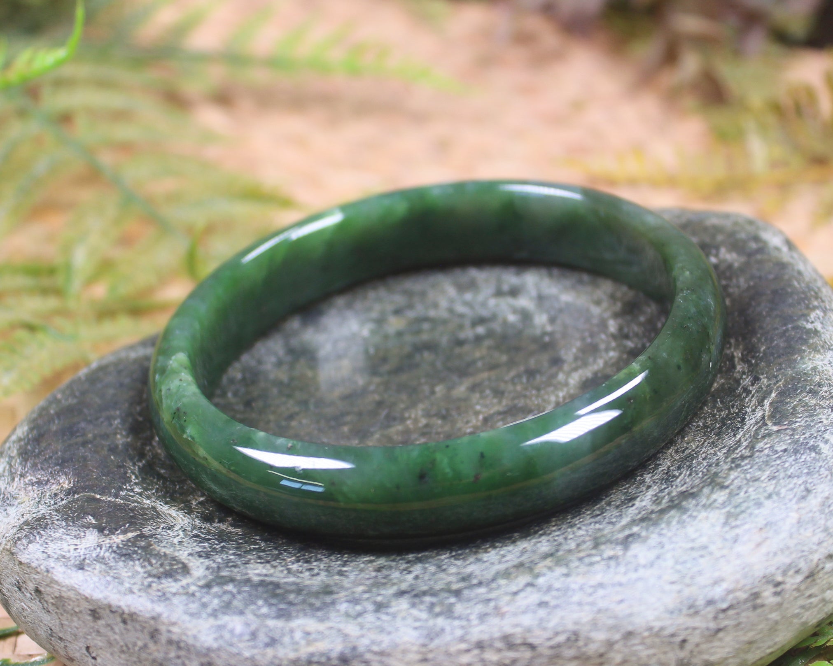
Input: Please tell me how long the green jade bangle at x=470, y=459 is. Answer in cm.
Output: 7.4
